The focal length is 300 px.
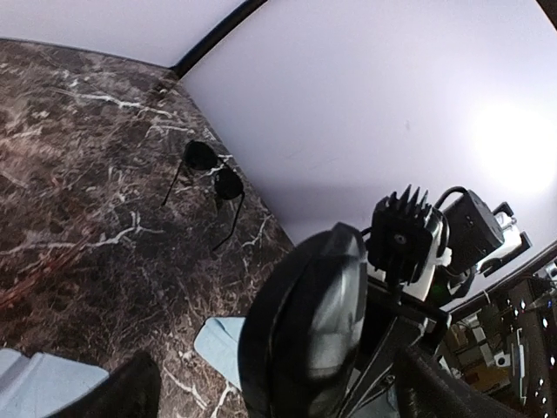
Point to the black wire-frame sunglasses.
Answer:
(228, 184)

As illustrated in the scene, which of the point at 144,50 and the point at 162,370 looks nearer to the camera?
the point at 162,370

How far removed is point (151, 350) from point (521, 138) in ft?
2.79

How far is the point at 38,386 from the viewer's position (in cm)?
16.2

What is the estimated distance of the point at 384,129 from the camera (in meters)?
0.66

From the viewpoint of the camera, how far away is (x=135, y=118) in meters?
0.48

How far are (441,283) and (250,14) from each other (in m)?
0.79

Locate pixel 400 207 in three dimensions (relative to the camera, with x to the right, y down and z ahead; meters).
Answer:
(0.066, -0.001, 0.142)

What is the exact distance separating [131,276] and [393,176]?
59.9cm

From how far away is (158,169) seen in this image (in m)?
0.46

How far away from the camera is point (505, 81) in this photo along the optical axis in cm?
52.2

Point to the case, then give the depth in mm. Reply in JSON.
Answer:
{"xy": [304, 331], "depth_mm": 72}

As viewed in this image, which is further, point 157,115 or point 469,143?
point 469,143

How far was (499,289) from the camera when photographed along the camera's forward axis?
630 millimetres

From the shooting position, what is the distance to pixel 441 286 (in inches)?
10.56

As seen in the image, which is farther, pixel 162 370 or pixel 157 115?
pixel 157 115

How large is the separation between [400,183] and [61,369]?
71.8cm

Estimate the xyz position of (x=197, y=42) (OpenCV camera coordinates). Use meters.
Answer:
(-0.204, -0.468, 0.728)

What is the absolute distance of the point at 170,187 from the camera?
0.46 metres
